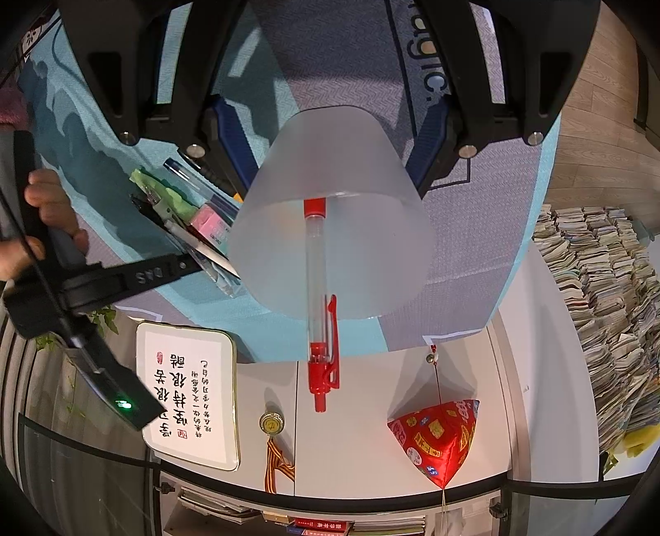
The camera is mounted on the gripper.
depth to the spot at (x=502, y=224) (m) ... 0.18
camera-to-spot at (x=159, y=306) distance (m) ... 0.30
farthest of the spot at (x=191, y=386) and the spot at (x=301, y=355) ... spot at (x=301, y=355)
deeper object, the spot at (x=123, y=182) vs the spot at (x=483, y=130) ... spot at (x=123, y=182)
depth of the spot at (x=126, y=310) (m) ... 0.32
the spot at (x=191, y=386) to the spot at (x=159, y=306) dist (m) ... 0.13
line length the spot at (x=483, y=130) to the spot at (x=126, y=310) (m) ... 0.48
